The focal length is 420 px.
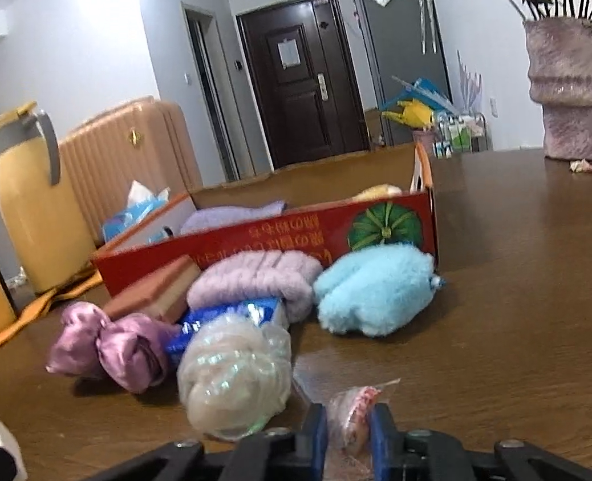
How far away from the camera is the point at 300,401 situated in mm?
227

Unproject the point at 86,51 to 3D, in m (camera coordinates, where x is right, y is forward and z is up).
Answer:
(-1.626, 2.751, 1.503)

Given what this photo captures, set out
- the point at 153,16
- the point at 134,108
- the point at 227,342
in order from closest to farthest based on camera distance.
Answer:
the point at 227,342 → the point at 134,108 → the point at 153,16

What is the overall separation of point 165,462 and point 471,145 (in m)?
2.20

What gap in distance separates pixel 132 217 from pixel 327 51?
14.897ft

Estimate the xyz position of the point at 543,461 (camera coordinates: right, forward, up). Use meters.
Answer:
(0.052, 0.069, -0.045)

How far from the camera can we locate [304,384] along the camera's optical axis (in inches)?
9.51

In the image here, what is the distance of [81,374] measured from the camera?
0.943 feet

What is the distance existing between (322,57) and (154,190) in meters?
4.43

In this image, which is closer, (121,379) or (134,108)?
(121,379)

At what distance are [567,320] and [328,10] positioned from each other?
500.0cm

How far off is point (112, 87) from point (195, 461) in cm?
330.0

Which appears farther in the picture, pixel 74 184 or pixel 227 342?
pixel 74 184

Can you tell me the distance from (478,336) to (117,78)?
3.21 m

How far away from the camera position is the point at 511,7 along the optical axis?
4.035ft

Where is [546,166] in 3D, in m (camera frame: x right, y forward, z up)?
(0.376, 0.565, 0.128)

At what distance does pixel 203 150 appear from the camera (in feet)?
11.48

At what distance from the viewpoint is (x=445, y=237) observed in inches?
15.49

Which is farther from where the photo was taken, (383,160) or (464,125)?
(464,125)

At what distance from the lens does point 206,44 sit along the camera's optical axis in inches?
158.30

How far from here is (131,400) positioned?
0.894 feet

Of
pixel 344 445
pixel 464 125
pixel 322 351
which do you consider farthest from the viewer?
pixel 464 125

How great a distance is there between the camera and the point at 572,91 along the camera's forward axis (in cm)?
52.4
